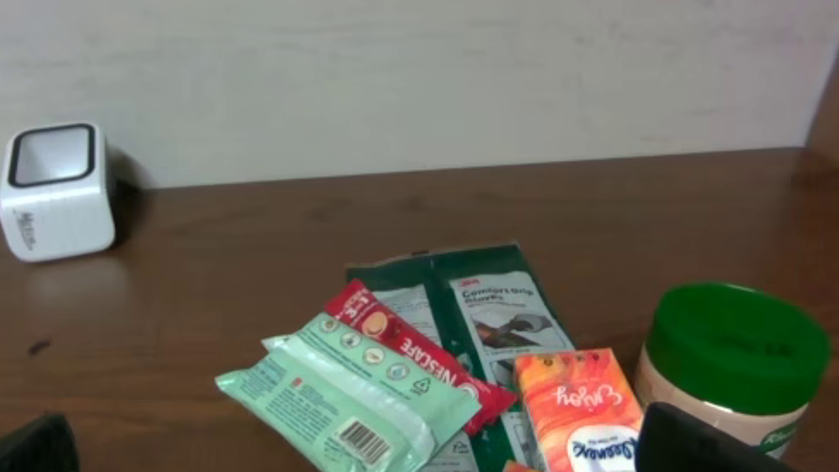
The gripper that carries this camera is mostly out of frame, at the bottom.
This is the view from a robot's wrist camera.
Query: What direction, left or right, puts the gripper in line with the green-lidded jar?
Result: Right
Query: Where does the pale green packet sit laterally compared with the fingertips? Measure in inches.
Result: 0.2 inches right
Query: What advance is still needed to bring the fingertips level with the red sachet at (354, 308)? Measure in inches.
Result: Roughly 10.3 inches
Query: How far must the end effector move forward until its tips are level with the pale green packet? Measure in inches.
Result: Roughly 6.4 inches
Query: how far ahead along the gripper direction is the green-lidded jar
Measure in inches.
Result: Roughly 5.1 inches
